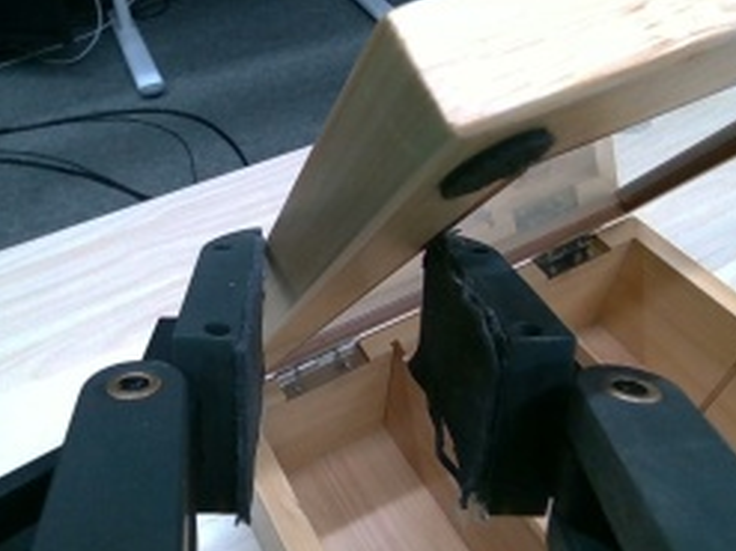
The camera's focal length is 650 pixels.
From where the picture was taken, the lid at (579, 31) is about 6.5 centimetres away.
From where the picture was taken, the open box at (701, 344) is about 31.8 centimetres away.
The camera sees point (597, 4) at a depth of 6.6 centimetres.
